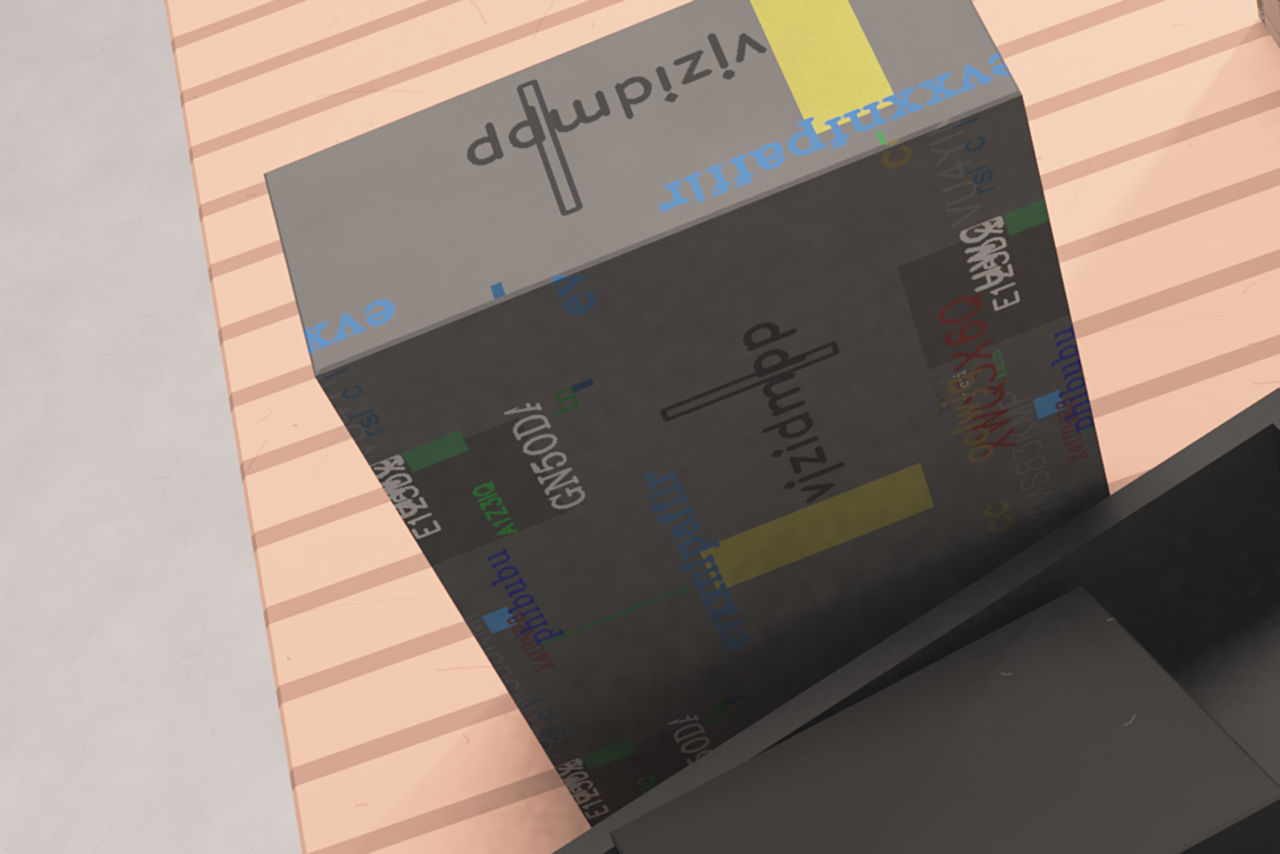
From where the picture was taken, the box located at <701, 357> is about 23.4 in away.
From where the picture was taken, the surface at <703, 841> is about 24.7 in away.
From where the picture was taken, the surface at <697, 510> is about 25.1 in away.
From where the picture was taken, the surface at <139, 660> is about 75.1 in away.
